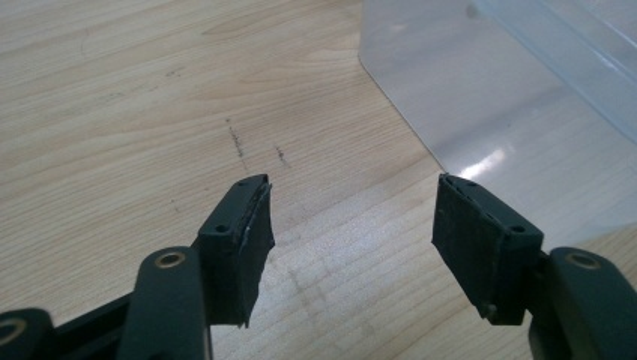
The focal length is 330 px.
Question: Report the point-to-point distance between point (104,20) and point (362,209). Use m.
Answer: Approx. 0.236 m

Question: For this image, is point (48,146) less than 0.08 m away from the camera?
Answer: No

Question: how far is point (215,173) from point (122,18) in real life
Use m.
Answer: Approx. 0.156 m

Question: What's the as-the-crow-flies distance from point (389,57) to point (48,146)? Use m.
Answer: Approx. 0.208 m

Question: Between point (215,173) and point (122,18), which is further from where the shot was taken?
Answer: Point (122,18)

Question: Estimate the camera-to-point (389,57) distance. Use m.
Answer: Approx. 0.189 m

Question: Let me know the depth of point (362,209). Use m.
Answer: Approx. 0.174 m

